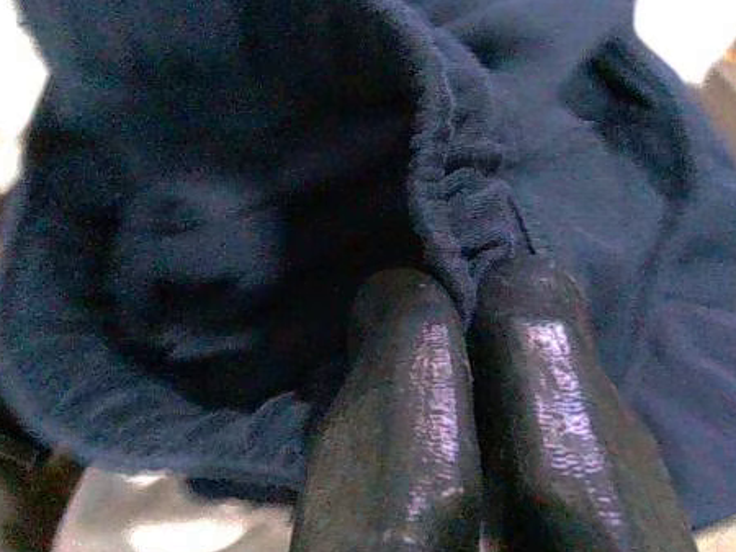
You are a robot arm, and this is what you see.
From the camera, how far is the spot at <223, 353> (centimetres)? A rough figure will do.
11
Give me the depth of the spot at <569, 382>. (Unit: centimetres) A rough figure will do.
6
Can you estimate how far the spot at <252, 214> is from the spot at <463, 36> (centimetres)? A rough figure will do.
5
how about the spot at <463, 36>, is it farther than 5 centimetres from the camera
yes
